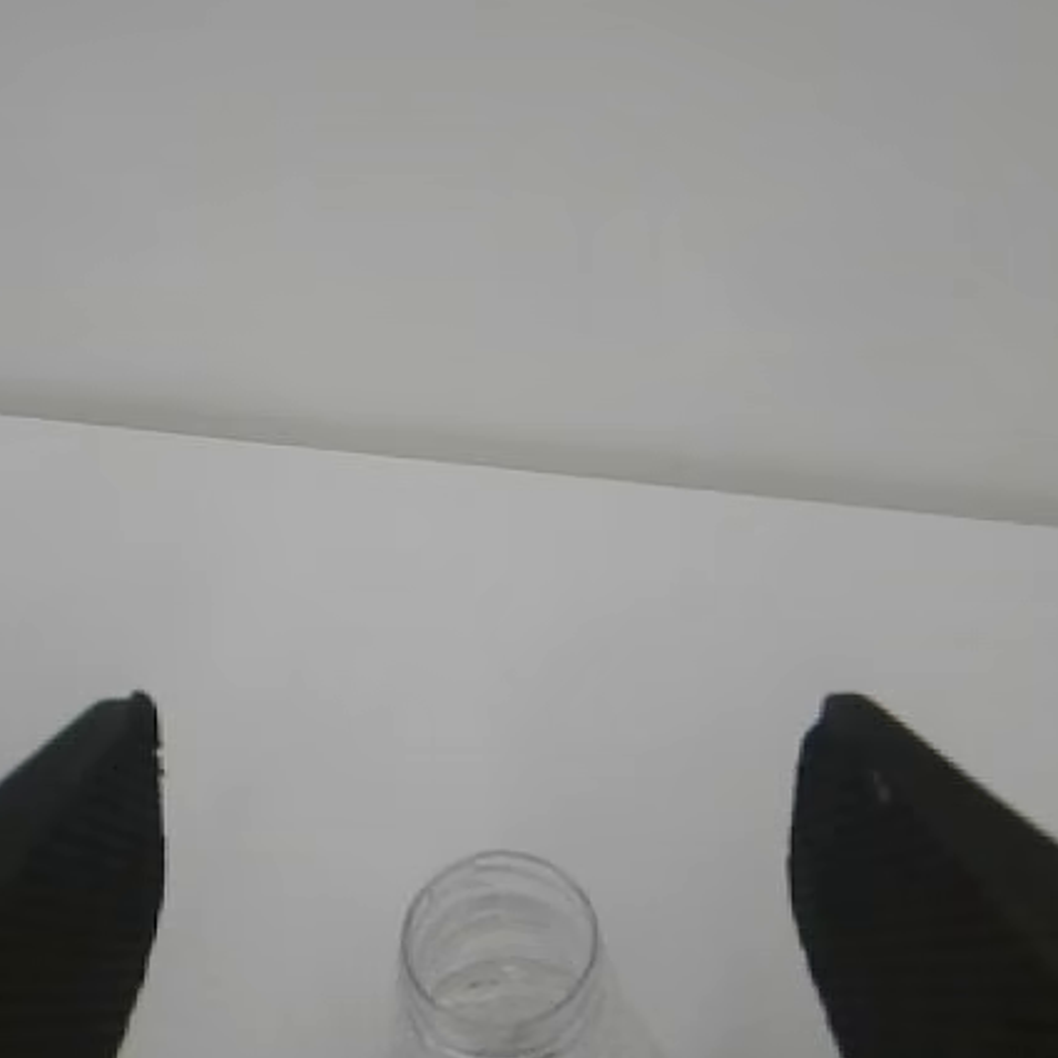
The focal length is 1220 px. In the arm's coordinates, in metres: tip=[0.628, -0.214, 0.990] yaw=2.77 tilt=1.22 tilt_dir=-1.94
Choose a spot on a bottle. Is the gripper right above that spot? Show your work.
Bottle: pixel (516, 1034)
Spot straight below the gripper: (471, 1046)
Offset right in the image ≈ 0.007 m
Offset up in the image ≈ 0.003 m
Image right, in the arm's axes = (cos(yaw), sin(yaw)) = (cos(2.77), sin(2.77)) = (-0.932, 0.363)
Image up, in the arm's axes = (-sin(yaw), cos(yaw)) = (-0.363, -0.932)
Move = offset right * image right + offset up * image up = 0.007 * (-0.932, 0.363) + 0.003 * (-0.363, -0.932) = (-0.008, 0.000) m
New position = tip + move = (0.628, -0.214) + (-0.008, 0.000) = (0.620, -0.214) m
Length of the move = sqrt((-0.008)^2 + 0.000^2) = 0.008 m
Lined up (within 0.02 m)? 0.008 < 0.02, so yes
